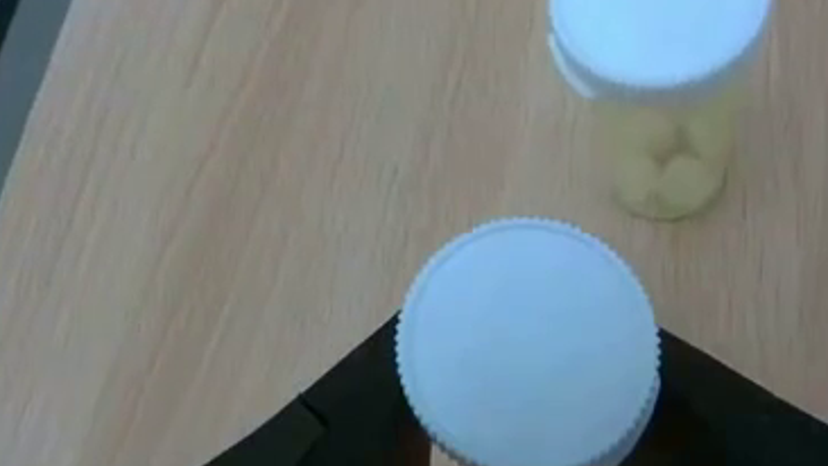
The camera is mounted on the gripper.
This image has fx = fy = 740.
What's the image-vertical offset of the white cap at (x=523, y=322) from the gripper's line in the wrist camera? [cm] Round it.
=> On the wrist cam picture, the white cap at (x=523, y=322) is away from where the fingers aim, vertically, by 2 centimetres up.
